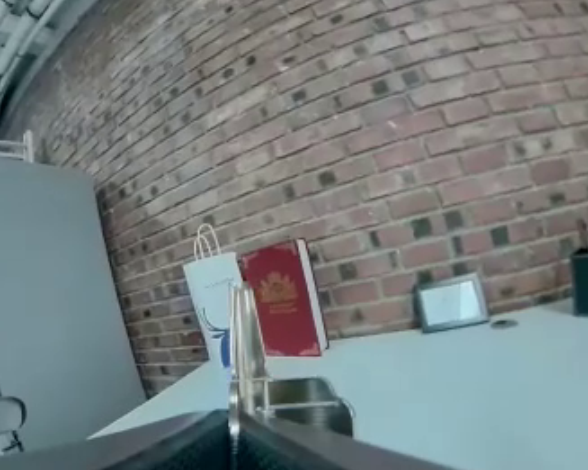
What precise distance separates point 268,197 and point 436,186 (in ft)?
1.334

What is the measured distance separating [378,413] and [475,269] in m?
0.432

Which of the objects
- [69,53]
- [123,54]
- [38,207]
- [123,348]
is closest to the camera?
[38,207]

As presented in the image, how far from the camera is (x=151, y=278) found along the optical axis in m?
0.852

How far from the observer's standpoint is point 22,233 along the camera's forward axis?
53.9 cm

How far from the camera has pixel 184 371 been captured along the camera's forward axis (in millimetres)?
814

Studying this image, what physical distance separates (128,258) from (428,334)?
978 mm

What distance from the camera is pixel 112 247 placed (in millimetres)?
913

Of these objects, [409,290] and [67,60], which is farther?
[67,60]

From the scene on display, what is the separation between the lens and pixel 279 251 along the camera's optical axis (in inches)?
24.11

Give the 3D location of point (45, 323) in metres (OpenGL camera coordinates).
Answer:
(-0.685, -0.227, -0.528)

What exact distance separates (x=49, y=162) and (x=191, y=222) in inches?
41.01

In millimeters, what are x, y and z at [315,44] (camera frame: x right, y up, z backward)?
(77, 517, -698)

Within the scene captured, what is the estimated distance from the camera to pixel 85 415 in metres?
0.533

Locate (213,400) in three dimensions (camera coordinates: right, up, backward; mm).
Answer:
(-144, -314, -437)

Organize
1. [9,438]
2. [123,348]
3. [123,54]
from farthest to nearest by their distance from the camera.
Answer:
[123,54] > [123,348] > [9,438]

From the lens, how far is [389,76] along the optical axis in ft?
2.132

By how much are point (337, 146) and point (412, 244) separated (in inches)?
11.45

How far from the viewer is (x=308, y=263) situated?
60.5 centimetres

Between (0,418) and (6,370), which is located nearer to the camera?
(0,418)

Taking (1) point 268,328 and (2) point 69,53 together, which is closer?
(1) point 268,328

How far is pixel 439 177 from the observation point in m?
0.622

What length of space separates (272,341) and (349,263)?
269mm
